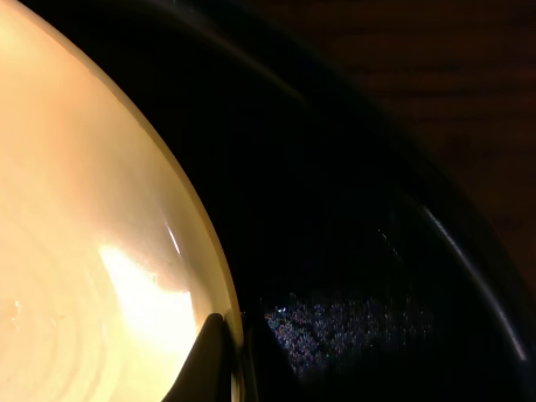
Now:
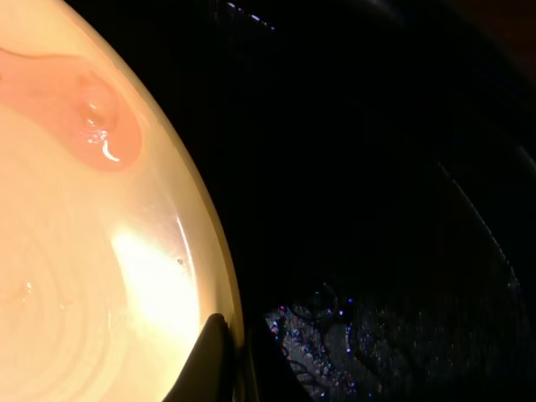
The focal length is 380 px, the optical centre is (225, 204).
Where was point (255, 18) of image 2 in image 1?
moved
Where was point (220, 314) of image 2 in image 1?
on the gripper
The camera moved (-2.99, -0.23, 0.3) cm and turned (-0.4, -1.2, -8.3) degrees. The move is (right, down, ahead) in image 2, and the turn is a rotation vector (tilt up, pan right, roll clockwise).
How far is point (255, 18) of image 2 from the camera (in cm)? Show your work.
Same point in image 1: it moved, so can't triangulate
Estimated depth ≈ 8.4 cm
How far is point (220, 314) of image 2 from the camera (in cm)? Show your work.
Same point in image 1: it moves with the camera, so can't triangulate
Estimated depth ≈ 9.0 cm
